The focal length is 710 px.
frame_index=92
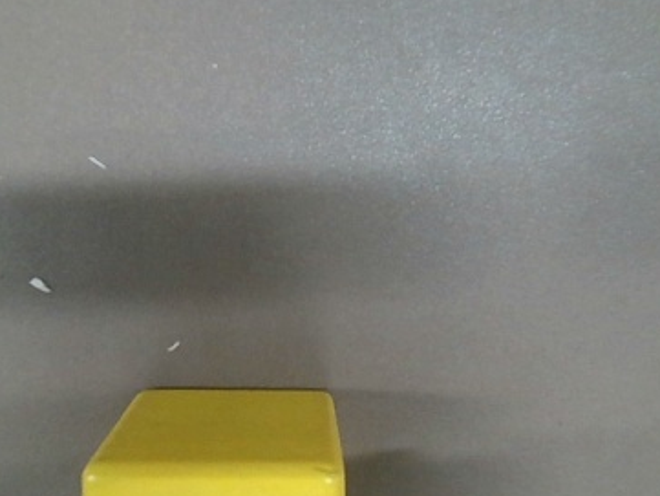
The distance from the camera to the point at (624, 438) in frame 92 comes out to 18.4cm.
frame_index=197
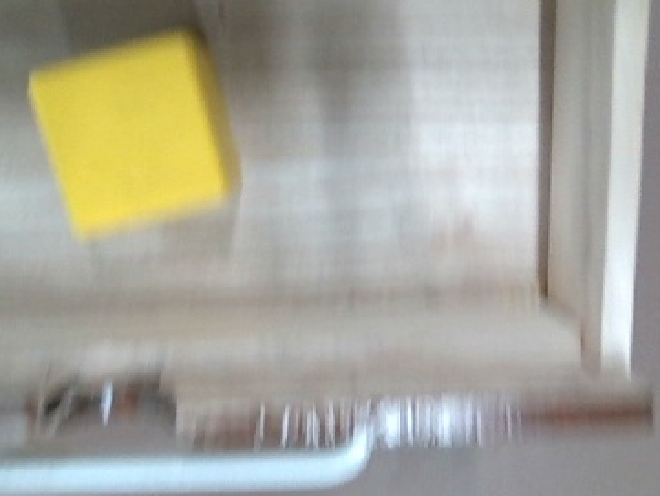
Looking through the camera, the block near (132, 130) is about 20.7cm away.
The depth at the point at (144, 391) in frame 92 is 17.6cm.
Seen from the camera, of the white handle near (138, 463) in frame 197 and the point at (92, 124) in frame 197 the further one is the white handle near (138, 463) in frame 197.
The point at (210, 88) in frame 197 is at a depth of 23.2cm.
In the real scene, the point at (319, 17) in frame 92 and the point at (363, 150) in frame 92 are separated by 3.3cm, point to point.
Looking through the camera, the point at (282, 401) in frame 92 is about 16.8cm away.
